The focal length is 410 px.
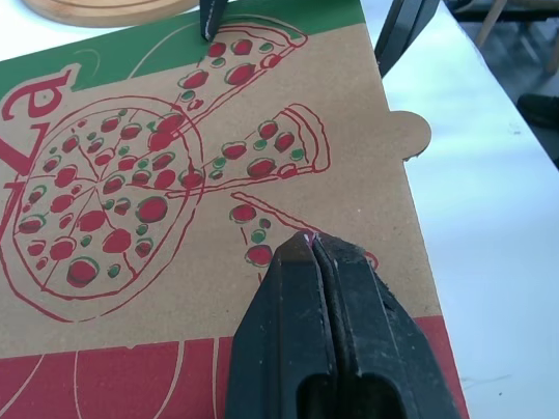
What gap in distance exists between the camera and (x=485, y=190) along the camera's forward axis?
0.226 m

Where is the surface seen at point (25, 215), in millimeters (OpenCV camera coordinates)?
(-91, 2, 143)

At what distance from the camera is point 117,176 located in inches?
5.67

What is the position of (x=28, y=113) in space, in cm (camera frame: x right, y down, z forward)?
(-11.4, -4.4, 18.2)

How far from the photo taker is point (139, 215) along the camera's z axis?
0.425ft

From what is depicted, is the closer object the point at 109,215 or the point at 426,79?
the point at 109,215

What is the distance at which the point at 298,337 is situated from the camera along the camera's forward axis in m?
0.062

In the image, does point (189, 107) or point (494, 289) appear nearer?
point (189, 107)

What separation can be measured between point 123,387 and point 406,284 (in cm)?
7.2

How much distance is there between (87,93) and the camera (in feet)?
0.588

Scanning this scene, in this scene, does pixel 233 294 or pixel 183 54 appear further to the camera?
pixel 183 54

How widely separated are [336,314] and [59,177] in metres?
0.129

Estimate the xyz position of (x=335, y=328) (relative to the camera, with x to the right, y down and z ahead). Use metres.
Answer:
(0.009, 0.019, 0.064)

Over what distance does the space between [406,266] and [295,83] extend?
8.2cm

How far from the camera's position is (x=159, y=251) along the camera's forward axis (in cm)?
11.9

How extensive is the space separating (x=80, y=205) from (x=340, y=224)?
91mm

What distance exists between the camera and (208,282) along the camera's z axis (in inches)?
4.28

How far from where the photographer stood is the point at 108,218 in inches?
5.22

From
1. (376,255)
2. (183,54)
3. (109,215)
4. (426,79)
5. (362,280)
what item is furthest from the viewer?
(426,79)

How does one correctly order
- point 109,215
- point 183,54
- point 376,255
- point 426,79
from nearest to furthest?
1. point 376,255
2. point 109,215
3. point 183,54
4. point 426,79

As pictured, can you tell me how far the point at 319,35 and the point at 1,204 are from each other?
138 mm

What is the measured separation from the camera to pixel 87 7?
321 millimetres

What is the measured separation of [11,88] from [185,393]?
183 mm
